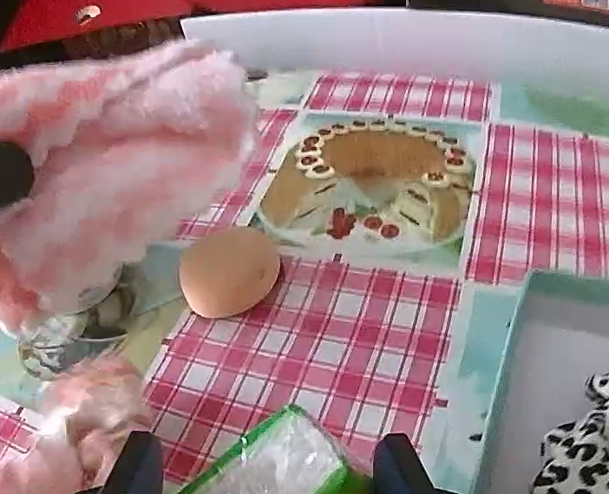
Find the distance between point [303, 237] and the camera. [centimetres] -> 27.3
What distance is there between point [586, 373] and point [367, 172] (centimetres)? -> 16.3
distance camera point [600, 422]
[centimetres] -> 12.8
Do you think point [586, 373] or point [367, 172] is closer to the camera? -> point [586, 373]
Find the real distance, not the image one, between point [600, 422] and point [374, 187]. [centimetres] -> 18.6
